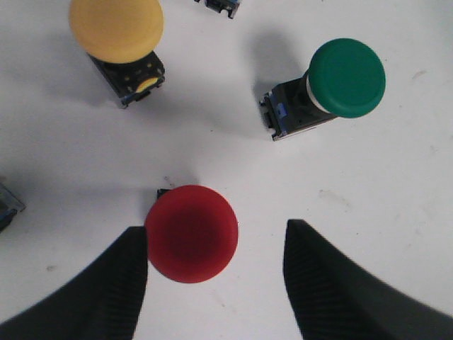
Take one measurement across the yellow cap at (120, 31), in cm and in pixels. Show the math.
True size ~ 3.8 cm
Opposite edges: (72, 31), (162, 31)
Size in the image = 162 - 72 = 90 px
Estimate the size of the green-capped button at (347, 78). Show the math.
True size ~ 3.8 cm
Opposite edges: (347, 38), (347, 117)
Size in the image = 117 - 38 = 79 px
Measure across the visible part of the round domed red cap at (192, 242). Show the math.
True size ~ 4.2 cm
Opposite edges: (187, 185), (197, 282)
Size in the image = sqrt((197 - 187)**2 + (282 - 185)**2) = 98 px
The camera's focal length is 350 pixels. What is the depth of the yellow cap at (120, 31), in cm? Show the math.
Distance from the camera = focal length * true size / size in the image = 350 * 3.8 / 90 = 14.8 cm
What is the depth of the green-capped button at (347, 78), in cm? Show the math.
Distance from the camera = focal length * true size / size in the image = 350 * 3.8 / 79 = 16.8 cm
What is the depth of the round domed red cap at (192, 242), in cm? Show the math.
Distance from the camera = focal length * true size / size in the image = 350 * 4.2 / 98 = 15.0 cm
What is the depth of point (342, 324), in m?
0.077
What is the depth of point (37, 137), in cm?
21.4
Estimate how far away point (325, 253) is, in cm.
9.1
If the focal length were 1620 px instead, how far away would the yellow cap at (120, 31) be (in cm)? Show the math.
Distance from the camera = focal length * true size / size in the image = 1620 * 3.8 / 90 = 68.4 cm
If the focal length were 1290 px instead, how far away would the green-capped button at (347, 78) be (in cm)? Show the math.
Distance from the camera = focal length * true size / size in the image = 1290 * 3.8 / 79 = 62.1 cm
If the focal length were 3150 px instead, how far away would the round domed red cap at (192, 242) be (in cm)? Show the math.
Distance from the camera = focal length * true size / size in the image = 3150 * 4.2 / 98 = 135.0 cm
